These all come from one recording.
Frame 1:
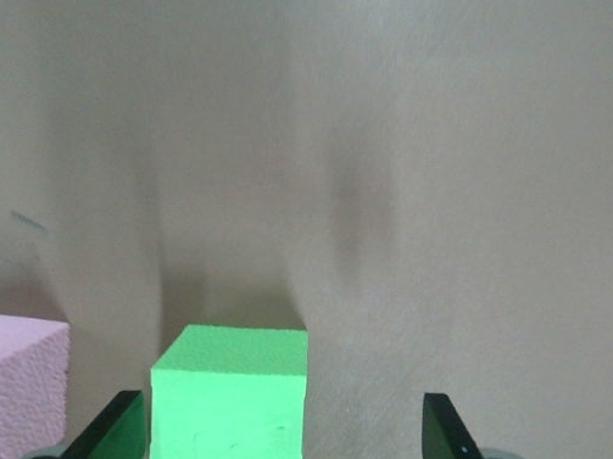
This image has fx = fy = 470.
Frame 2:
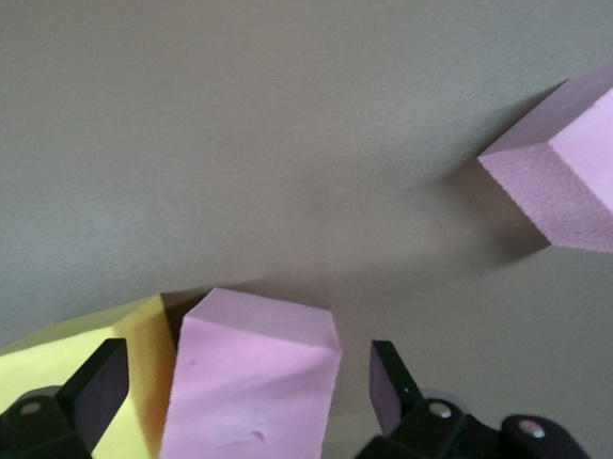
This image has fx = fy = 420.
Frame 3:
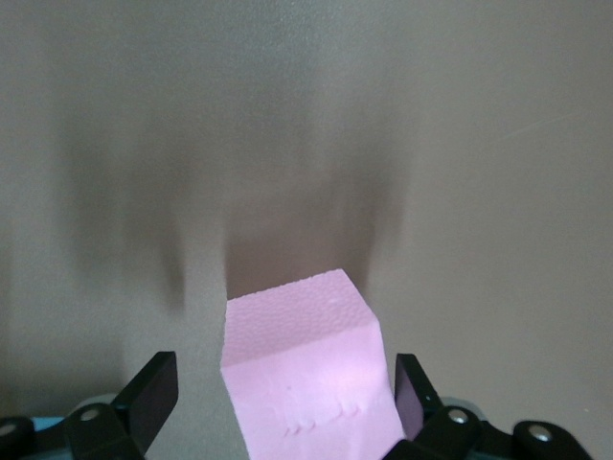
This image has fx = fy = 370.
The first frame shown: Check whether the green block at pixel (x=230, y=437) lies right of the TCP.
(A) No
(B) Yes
A
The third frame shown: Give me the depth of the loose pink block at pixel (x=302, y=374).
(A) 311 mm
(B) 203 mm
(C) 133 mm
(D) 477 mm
C
